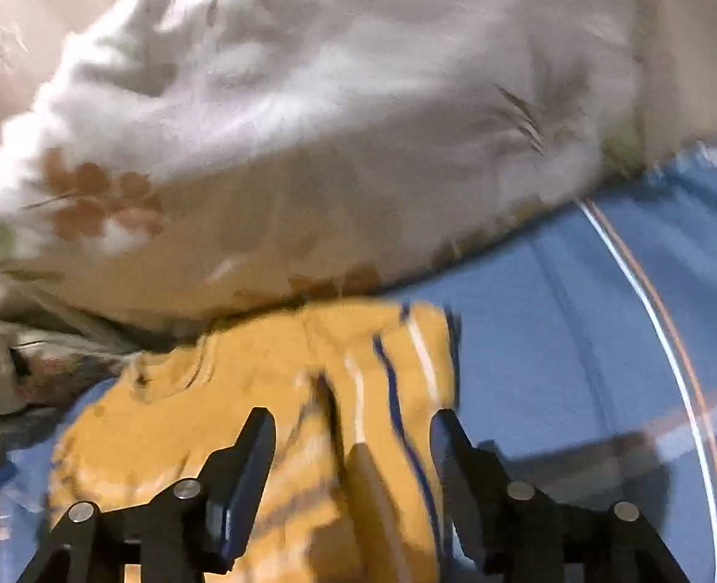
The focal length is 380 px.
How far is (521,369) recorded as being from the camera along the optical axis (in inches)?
7.32

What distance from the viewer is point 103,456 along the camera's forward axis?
0.27 meters

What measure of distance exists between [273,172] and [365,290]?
4.81 inches

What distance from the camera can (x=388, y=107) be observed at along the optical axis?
0.463 feet

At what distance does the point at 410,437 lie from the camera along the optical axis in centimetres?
17.6

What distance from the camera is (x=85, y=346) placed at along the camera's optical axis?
0.37m

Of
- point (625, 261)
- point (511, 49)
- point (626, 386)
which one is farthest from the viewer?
point (625, 261)

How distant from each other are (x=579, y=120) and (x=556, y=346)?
133 mm

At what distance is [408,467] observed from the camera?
0.532ft

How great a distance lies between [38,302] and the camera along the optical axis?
12.20 inches

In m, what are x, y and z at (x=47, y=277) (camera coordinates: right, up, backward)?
(-0.220, 0.015, -0.199)

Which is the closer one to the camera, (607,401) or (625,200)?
(607,401)

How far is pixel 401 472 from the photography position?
0.16 m

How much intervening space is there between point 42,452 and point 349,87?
58.5cm

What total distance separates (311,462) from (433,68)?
18.4 cm

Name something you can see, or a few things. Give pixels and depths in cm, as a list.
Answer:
- white floral pillow (328, 111): 13.9 cm
- blue bedsheet (632, 356): 15.6 cm

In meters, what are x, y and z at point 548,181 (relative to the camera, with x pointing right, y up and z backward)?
(0.124, 0.074, -0.218)

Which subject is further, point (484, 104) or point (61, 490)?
point (61, 490)
